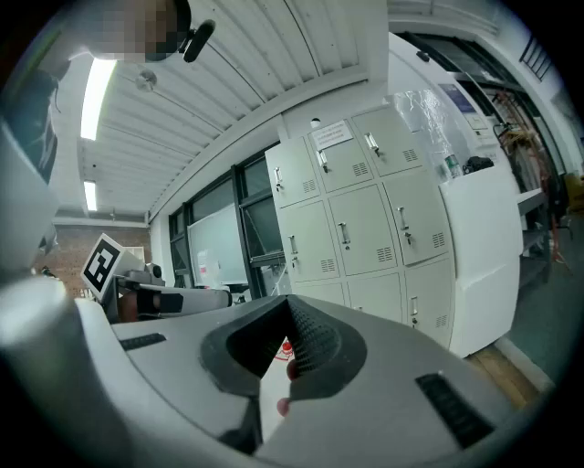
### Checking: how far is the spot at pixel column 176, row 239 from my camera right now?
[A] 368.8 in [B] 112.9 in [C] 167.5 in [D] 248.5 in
B

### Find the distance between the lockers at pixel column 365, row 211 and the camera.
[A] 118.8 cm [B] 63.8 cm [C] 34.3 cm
B

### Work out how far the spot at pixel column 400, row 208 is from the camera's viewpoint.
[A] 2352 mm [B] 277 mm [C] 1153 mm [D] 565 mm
D

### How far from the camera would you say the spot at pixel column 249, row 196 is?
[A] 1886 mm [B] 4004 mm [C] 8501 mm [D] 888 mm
A

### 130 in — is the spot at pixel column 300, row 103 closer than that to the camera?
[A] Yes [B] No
A

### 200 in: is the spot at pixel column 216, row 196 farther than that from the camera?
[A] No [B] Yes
A

